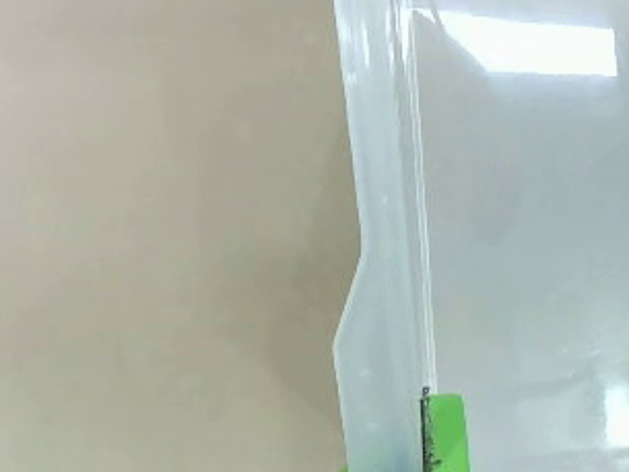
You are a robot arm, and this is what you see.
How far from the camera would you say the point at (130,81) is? 21.0 centimetres.
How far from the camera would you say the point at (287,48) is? 20.0 centimetres.
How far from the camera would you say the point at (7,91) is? 21.6 centimetres.
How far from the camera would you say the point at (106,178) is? 22.2 centimetres.
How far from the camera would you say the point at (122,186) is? 22.2 centimetres.
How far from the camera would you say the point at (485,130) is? 18.5 centimetres.
